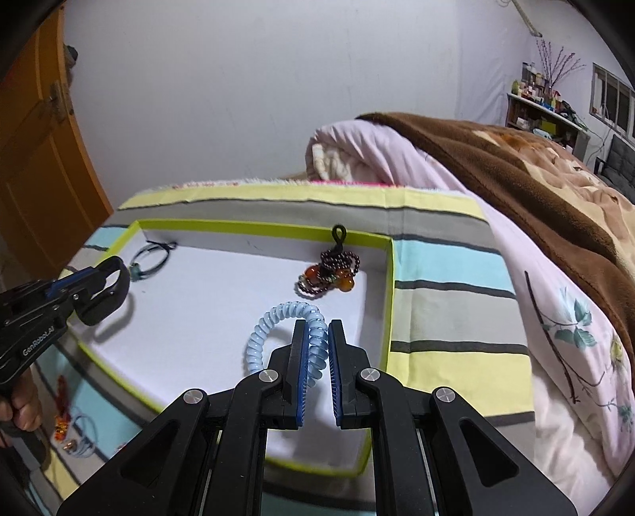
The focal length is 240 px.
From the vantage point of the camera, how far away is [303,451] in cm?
10.4

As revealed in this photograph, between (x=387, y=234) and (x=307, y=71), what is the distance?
3.635ft

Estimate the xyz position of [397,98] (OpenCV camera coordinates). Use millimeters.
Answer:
(454, -937, 1070)

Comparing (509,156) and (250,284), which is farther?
(509,156)

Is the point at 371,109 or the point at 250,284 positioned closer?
the point at 250,284

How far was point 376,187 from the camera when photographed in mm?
276

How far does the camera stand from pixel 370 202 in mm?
254

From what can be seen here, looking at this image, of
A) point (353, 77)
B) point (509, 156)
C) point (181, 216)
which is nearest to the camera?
point (181, 216)

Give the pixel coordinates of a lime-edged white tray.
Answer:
[386,302]

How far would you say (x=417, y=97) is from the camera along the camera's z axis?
1085mm

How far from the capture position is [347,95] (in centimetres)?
101.1

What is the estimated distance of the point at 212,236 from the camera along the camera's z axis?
0.215 meters

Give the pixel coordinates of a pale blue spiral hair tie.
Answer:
(275, 318)

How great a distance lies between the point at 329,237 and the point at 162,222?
181 mm

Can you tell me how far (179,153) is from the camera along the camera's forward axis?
0.963 meters

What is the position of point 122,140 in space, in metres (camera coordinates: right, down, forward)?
(-0.933, -0.612, 0.785)

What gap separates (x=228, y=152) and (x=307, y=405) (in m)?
1.205

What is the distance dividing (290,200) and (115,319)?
8.95 inches

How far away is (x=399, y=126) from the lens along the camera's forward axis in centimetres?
43.9
